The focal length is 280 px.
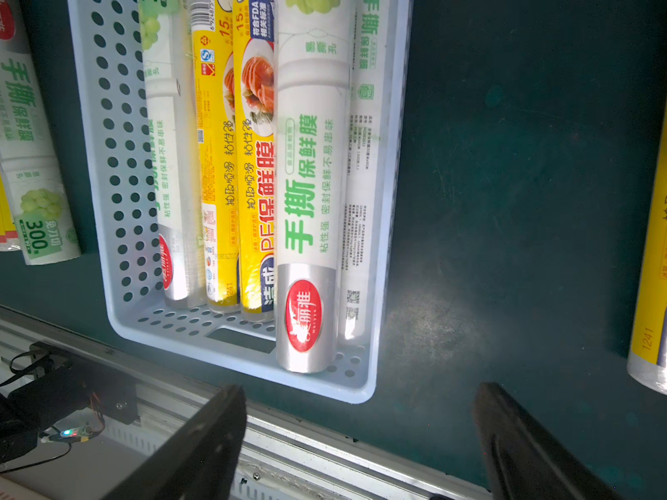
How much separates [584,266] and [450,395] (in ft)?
0.524

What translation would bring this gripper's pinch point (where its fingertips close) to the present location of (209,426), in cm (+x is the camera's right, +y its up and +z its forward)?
(-4.5, 0.6, -1.7)

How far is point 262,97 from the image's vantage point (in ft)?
0.765

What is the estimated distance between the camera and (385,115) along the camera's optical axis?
0.199 metres

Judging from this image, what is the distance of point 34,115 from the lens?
13.47 inches

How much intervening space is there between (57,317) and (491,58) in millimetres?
631

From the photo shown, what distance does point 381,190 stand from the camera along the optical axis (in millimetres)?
211

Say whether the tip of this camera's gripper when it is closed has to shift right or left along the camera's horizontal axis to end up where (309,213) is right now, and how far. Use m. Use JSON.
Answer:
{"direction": "left", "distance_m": 0.027}

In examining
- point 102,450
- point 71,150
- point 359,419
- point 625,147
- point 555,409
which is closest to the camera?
point 625,147

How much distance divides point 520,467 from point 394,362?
8.67 inches

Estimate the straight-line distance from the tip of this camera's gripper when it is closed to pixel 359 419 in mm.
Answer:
250

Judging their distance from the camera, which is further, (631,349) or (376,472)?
(376,472)

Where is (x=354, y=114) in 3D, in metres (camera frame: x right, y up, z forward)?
(0.016, 0.090, 0.199)

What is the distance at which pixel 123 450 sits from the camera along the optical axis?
0.467 meters

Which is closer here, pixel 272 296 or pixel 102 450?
pixel 272 296

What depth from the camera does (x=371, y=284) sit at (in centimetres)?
22.6

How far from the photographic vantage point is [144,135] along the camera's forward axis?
0.275m

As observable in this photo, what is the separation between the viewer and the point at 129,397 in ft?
1.366

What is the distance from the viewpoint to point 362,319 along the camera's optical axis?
232mm

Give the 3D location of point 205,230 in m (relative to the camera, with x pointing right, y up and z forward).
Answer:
(-0.120, 0.018, 0.276)

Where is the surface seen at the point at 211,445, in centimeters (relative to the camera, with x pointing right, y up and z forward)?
(-3.2, -4.9, 7.9)

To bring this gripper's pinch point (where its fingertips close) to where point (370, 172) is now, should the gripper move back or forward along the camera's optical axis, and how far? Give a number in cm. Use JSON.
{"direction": "forward", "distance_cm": 11.1}

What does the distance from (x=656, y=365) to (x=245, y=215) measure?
0.329m

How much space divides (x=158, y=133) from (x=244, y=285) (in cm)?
14.7

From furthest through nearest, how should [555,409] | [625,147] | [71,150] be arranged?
[71,150] > [555,409] > [625,147]

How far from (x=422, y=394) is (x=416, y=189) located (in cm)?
19.0

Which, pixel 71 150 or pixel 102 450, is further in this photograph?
pixel 102 450
